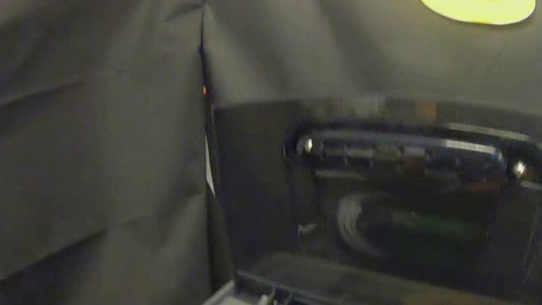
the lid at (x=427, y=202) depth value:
22 cm
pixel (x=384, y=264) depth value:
26 cm
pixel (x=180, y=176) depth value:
72 cm
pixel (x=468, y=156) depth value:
19 cm
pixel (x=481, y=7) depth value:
57 cm
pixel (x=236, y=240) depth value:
35 cm
